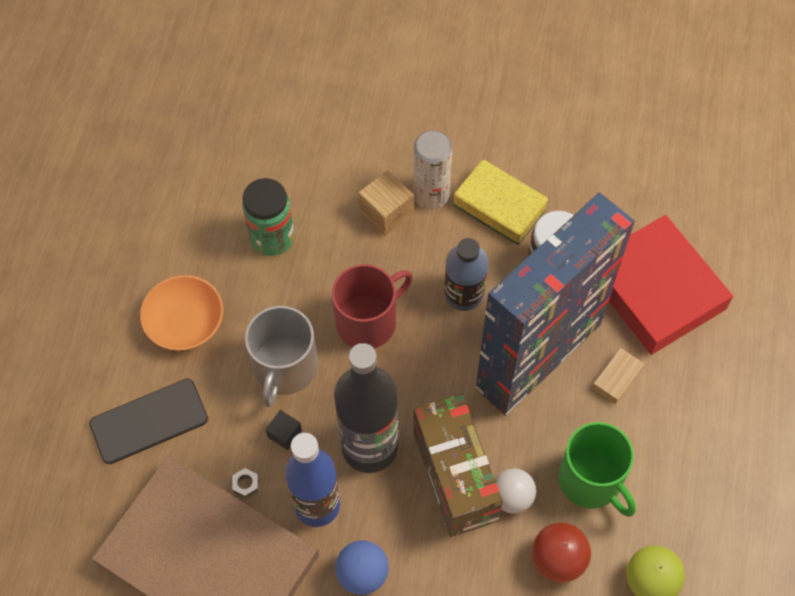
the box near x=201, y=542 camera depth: 159 cm
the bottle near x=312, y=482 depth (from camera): 150 cm
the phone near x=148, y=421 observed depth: 169 cm
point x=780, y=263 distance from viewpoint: 180 cm
